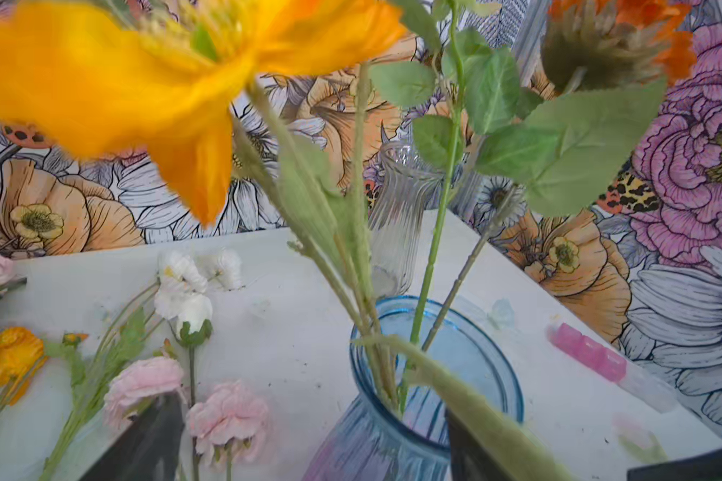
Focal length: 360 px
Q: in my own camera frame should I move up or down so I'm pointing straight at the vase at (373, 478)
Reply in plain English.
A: In the wrist camera frame, the gripper points at the vase at (373, 478) by going down.
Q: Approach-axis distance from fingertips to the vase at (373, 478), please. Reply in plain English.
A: To be level with the vase at (373, 478), the gripper must still advance 7.3 cm.
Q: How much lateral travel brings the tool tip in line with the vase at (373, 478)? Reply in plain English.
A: Centering the tool tip on the vase at (373, 478) calls for a sideways translation of 3.9 cm to the right.
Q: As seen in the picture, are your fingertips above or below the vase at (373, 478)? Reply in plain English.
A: The fingertips appear above the vase at (373, 478) in the picture.
